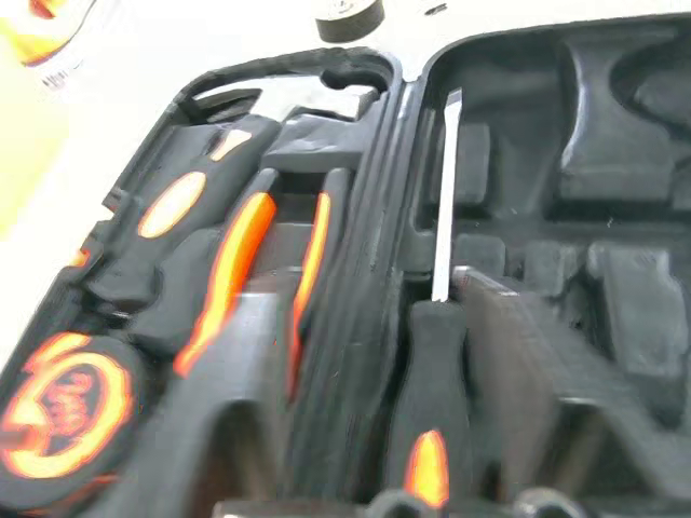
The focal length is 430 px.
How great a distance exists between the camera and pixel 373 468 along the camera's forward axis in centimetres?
11.6

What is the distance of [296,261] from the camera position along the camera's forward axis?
16.4 cm

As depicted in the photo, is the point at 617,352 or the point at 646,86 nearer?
the point at 617,352

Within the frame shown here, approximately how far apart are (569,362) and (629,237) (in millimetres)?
97

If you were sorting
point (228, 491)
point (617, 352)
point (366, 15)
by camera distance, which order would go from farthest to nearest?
point (366, 15)
point (617, 352)
point (228, 491)

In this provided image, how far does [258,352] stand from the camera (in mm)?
70

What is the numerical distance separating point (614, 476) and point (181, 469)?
65mm

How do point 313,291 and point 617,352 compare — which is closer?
point 617,352

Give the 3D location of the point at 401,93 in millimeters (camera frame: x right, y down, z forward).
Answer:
(25, -75, 190)

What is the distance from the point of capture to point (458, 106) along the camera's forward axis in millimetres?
181

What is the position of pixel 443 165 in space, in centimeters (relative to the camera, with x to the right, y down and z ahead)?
(3.8, -3.8, 16.7)

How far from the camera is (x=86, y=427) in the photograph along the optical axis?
14.0 cm

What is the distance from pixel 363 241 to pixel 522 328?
3.25 inches

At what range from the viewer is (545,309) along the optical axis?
8.5 centimetres

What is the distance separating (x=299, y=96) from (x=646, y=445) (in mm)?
199

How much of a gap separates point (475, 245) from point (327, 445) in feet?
0.261

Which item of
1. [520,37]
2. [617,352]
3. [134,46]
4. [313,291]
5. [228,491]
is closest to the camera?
[228,491]

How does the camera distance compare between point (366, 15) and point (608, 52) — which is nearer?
point (608, 52)

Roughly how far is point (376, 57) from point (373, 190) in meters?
0.084

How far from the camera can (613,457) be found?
6.4 cm

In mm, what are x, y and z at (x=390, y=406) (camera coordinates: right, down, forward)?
(13, 42, 124)

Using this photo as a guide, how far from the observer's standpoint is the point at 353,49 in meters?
0.213

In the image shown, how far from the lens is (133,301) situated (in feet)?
0.549
